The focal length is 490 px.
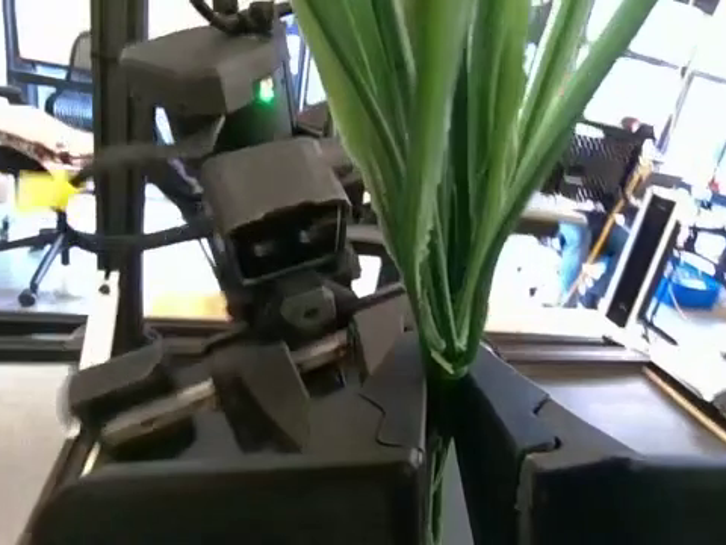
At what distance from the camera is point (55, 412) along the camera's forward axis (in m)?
0.47

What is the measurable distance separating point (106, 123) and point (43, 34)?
9.166 feet

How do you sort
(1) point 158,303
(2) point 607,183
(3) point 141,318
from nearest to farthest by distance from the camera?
1. (3) point 141,318
2. (1) point 158,303
3. (2) point 607,183

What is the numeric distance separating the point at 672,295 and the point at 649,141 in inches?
65.14

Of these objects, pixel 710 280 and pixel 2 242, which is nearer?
pixel 2 242

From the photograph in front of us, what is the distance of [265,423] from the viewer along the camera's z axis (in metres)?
0.18

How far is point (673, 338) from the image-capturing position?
3.01 m

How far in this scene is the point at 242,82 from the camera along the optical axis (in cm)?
20.8

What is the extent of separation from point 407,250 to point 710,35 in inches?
172.32

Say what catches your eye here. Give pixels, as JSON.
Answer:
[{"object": "long leaves", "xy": [440, 138]}]

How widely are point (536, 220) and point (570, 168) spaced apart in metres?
1.51

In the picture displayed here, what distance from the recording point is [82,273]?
8.042 ft

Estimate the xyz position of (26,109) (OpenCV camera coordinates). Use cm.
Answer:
(-163.8, -79.5, 254.0)

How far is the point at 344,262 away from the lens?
0.22 m

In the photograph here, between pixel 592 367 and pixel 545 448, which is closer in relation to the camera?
pixel 545 448

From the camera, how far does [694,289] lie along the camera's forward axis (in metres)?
3.51

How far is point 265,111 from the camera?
0.22 m

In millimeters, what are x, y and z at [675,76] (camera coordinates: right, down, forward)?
(2262, -1422, 3373)
